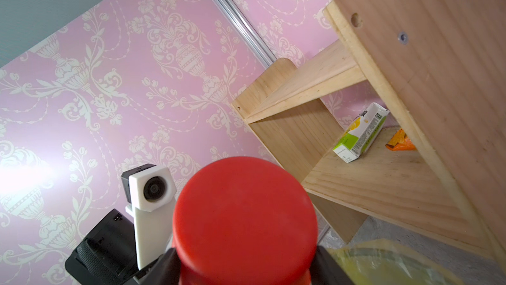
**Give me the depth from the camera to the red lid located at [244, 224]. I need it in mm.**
Around 82 millimeters

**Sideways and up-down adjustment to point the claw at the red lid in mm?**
Right by 0 millimeters / up by 23 millimeters

